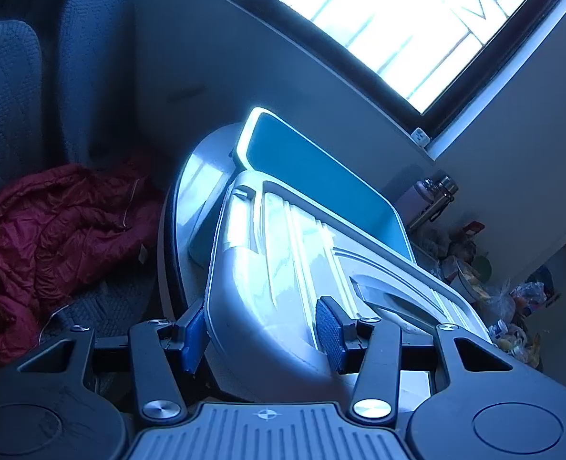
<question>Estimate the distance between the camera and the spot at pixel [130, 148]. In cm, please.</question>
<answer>97.5</answer>
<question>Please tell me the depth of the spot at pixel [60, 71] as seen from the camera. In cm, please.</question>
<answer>57.4</answer>
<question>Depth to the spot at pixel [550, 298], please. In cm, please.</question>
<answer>185.3</answer>
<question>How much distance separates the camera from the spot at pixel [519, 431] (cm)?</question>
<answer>4.8</answer>
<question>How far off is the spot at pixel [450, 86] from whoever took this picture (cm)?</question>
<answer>107.8</answer>
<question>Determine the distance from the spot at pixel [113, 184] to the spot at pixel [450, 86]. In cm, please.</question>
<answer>110.6</answer>
